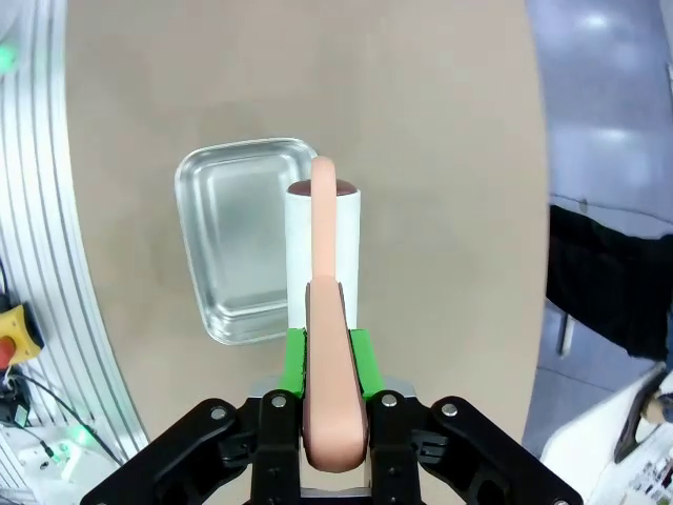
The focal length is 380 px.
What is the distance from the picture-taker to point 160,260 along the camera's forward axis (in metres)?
0.366

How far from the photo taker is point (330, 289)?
16.5 centimetres

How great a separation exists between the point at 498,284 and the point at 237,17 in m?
0.468

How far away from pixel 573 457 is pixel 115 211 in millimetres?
1077

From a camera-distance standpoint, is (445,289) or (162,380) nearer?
(162,380)

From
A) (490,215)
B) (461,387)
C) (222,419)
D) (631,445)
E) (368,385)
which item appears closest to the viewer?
(222,419)

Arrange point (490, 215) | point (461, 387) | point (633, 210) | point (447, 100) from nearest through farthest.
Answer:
point (447, 100), point (490, 215), point (461, 387), point (633, 210)

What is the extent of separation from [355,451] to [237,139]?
1.102 feet

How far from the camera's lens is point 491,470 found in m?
0.081

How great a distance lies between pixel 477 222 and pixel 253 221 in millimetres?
278

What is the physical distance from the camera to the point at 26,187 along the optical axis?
1.367ft

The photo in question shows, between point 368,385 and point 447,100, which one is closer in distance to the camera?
point 368,385

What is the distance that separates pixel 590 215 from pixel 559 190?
0.281 metres

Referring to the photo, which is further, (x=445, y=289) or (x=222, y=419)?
(x=445, y=289)

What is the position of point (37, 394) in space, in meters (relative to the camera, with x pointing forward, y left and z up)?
(0.479, 0.516, -0.232)

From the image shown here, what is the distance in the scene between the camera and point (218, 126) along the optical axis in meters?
0.355

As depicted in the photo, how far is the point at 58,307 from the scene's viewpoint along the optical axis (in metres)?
0.469

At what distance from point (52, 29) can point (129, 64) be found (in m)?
0.249

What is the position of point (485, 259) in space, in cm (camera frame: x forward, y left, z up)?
(48.3, -19.6, 0.0)

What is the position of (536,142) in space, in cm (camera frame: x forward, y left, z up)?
(46.9, -27.9, 16.3)

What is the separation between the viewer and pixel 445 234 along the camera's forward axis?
1.498 ft

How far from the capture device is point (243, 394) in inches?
16.78

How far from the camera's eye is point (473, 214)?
0.462m
